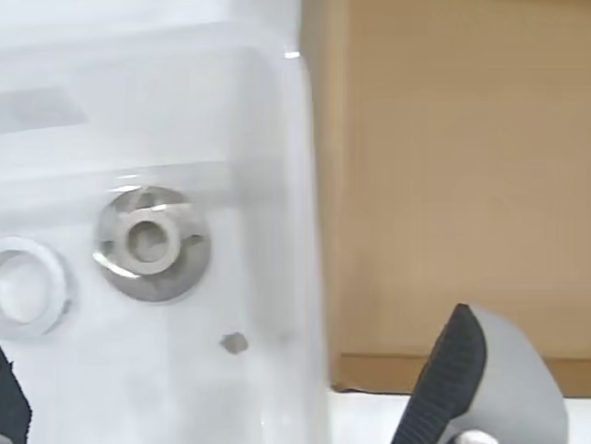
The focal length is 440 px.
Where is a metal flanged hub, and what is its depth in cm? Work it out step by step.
Position in the image: (178, 265)
Endpoints: (146, 301), (160, 186)
Span in pixels = √((160 - 146)² + (301 - 186)²) = 116 px
True span ≈ 5.9 cm
Distance from the camera = focal length · true span / span in pixels = 440 · 5.9 / 116 = 22.4 cm
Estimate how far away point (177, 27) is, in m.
0.219
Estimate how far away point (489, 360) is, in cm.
8.4
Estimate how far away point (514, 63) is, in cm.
22.5
